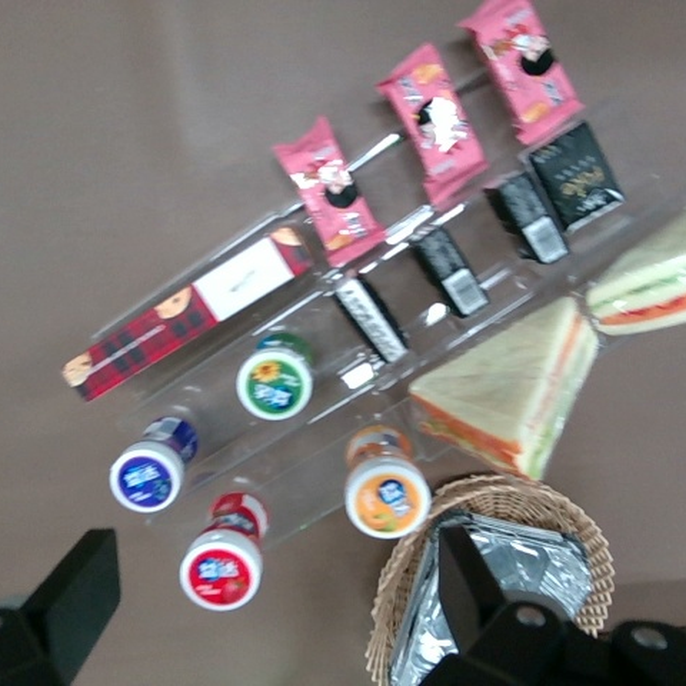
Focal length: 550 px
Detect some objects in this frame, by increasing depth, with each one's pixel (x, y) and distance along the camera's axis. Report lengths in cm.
1. wrapped sandwich: [506, 400]; 35.2 cm
2. pink snack packet: [510, 37]; 45.7 cm
3. pink snack packet: [420, 90]; 46.8 cm
4. pink snack packet: [343, 220]; 49.2 cm
5. silver foil package: [522, 559]; 55.2 cm
6. clear plastic tray: [296, 466]; 57.8 cm
7. wicker basket: [530, 503]; 57.9 cm

